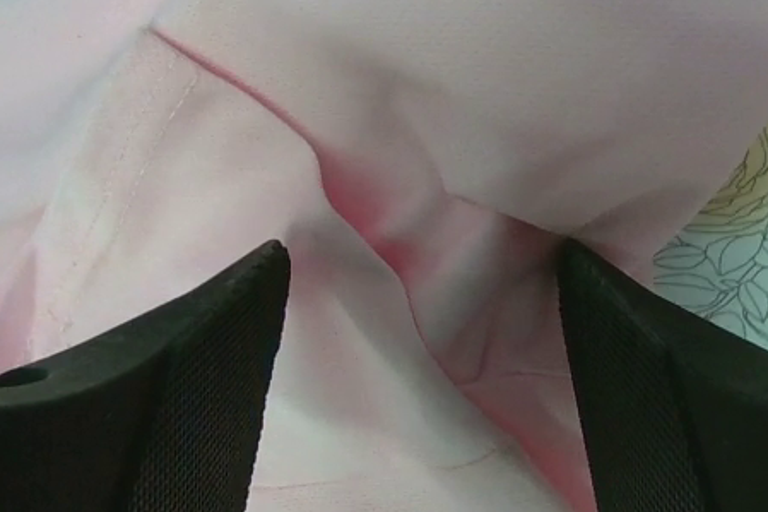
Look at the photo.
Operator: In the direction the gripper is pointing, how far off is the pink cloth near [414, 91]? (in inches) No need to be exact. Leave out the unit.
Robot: 1
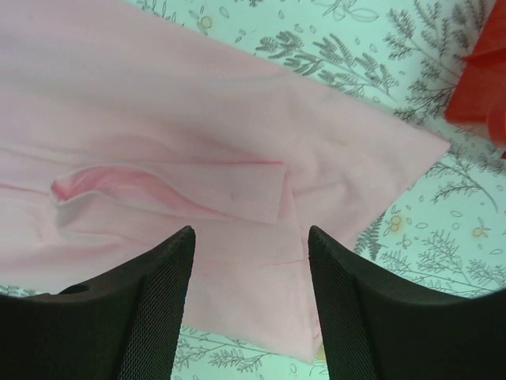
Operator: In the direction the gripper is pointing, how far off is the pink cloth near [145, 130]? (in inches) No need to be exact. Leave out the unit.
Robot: 4
